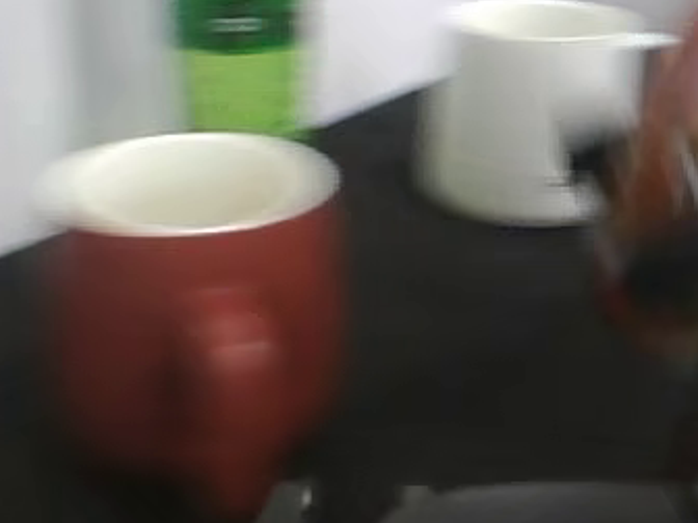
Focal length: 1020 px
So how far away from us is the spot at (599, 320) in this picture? Roughly 15.6 in.
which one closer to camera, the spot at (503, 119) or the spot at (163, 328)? the spot at (163, 328)
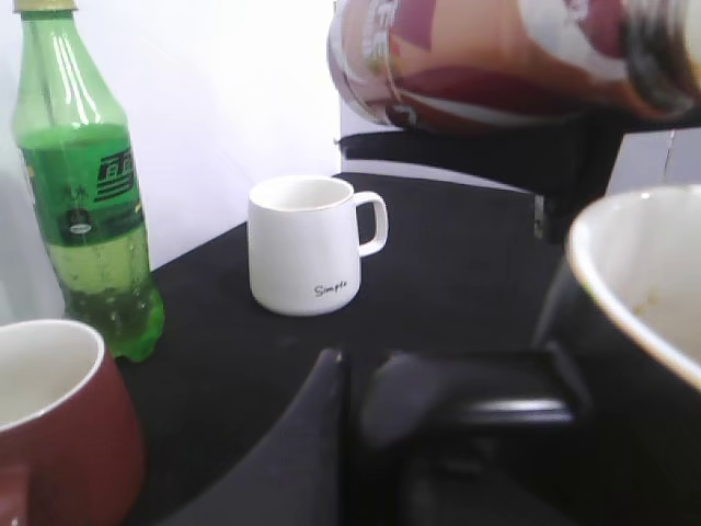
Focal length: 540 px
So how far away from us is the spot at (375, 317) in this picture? Roughly 16.2 in.
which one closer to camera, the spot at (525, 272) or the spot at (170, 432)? the spot at (170, 432)
